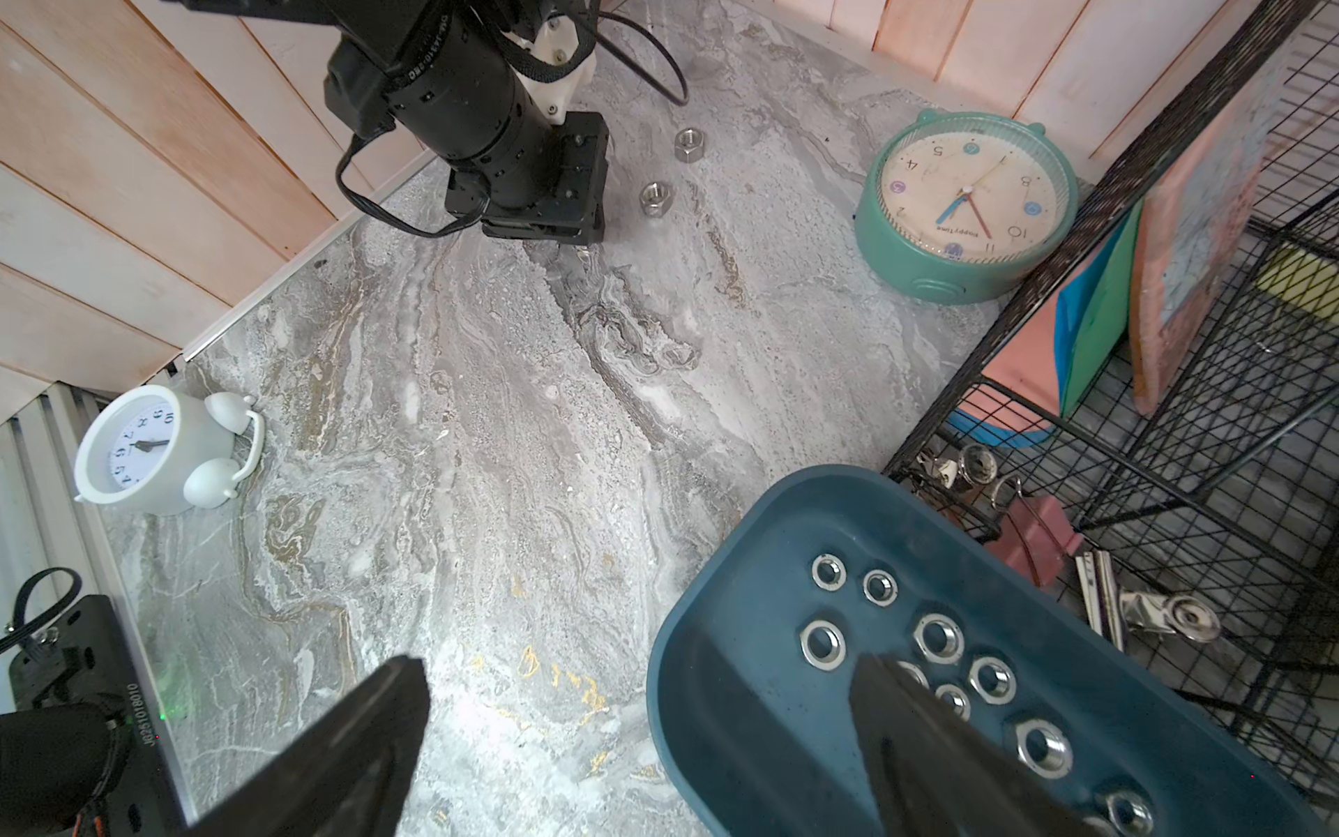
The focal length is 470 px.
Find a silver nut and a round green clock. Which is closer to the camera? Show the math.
Silver nut: pixel (690, 141), depth ≈ 41.1 cm
Round green clock: pixel (969, 201), depth ≈ 31.3 cm
Compare the depths: 31.3 < 41.1
Closer to the camera: round green clock
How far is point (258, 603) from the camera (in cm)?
32.7
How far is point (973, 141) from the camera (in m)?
0.33
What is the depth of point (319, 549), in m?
0.33
